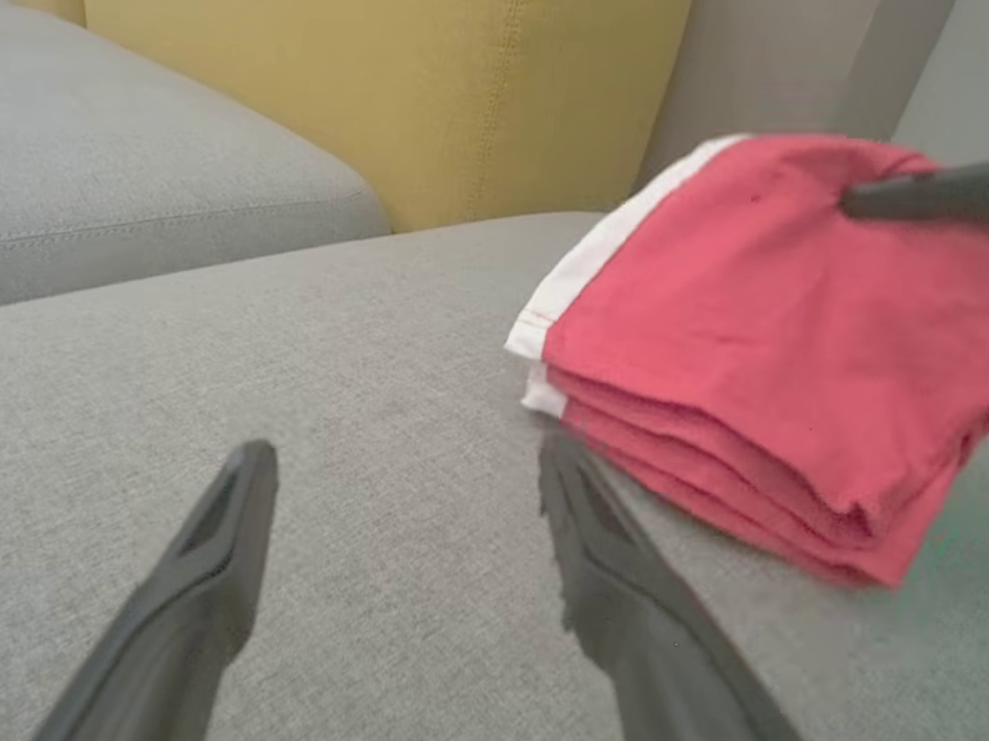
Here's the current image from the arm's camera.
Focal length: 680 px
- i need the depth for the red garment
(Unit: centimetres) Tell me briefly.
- Estimated at 23.7cm.
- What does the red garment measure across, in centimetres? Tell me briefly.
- 15.3cm wide.
